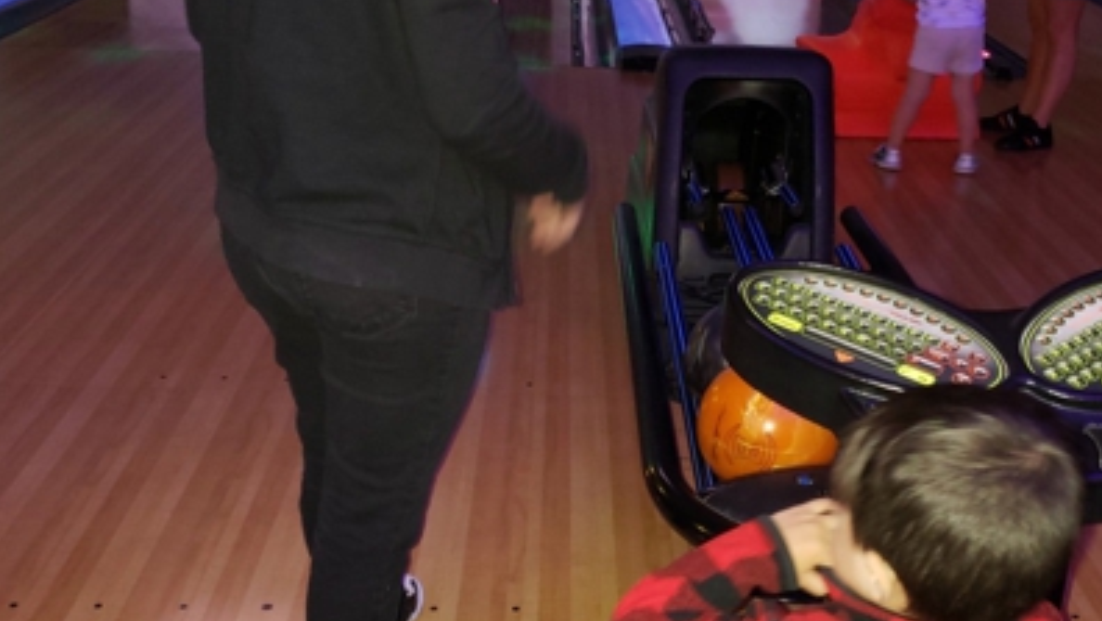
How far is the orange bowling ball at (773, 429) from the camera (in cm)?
179.1
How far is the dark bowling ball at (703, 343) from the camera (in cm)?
198.0
